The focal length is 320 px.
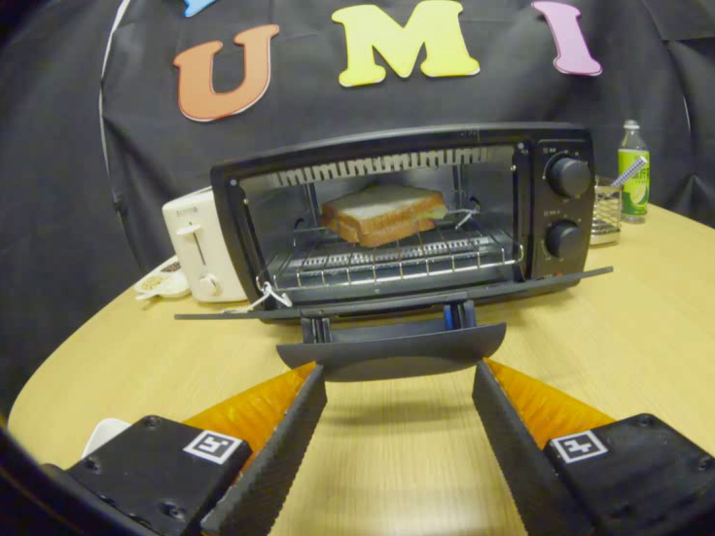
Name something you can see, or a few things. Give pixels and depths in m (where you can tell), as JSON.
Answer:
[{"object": "green bottle", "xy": [632, 171], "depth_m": 0.280}, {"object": "mesh holder", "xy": [605, 213]}, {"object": "small dish", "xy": [160, 283], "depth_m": 0.454}, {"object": "white pop-up toaster", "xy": [196, 256], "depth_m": 0.363}, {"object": "wooden table", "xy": [697, 329]}]

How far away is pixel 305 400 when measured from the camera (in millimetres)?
121

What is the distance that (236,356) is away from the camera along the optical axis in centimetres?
28.0

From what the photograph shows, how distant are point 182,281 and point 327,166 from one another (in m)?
0.350

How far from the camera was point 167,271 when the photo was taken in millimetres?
489

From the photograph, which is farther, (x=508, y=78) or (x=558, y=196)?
(x=508, y=78)

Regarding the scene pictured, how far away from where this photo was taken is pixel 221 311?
0.373 m

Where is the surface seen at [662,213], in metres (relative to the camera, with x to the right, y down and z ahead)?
(0.606, -0.120, 0.408)

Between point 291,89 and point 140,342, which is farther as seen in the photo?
point 291,89

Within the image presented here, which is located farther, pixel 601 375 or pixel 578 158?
pixel 578 158

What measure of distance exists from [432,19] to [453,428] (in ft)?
3.054

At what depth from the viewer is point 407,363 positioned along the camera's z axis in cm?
14.9

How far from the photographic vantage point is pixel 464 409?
184mm

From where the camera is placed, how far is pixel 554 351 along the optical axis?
0.212m

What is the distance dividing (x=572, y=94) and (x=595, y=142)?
0.517ft

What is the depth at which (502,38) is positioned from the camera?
533 mm

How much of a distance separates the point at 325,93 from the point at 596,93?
27.86 inches

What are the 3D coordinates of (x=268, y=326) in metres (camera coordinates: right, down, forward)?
(-0.095, 0.071, 0.326)
